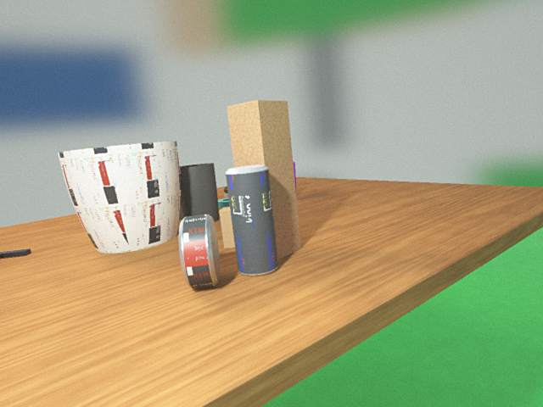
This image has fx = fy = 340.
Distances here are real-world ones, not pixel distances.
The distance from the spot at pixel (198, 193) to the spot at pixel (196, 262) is 367 mm.
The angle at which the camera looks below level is 11°.
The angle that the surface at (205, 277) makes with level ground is 61°.
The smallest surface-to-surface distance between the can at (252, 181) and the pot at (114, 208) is 200 mm.
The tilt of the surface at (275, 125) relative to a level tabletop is 90°.
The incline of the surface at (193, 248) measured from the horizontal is 69°.
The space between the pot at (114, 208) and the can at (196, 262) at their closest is 172 mm.
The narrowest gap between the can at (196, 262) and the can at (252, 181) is 22 mm.
